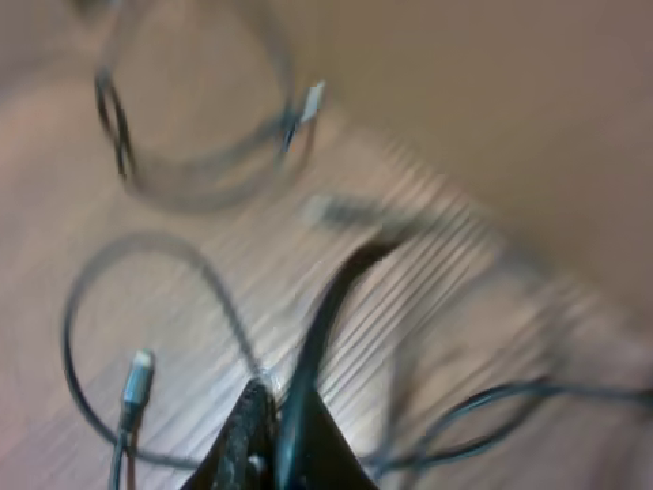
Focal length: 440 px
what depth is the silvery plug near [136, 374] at 0.257 meters.
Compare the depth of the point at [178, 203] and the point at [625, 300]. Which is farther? The point at [178, 203].
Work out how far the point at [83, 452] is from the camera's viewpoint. 0.245 meters.
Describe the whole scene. Several dark cables lie looped and curved across a brownish surface, some with light-coloured metal connector tips. A dark, pointed gripper reaches in from the bottom edge, with a dark curved strip rising above it. Much of the view is blurred, and the upper right is a plain brown area.
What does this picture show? It shows a blurry close view of dark cables with connector ends lying on a brownish surface, with a dark gripper at the bottom edge.
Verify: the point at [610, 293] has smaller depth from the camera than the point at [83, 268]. Yes.
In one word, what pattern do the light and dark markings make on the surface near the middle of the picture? Stripes
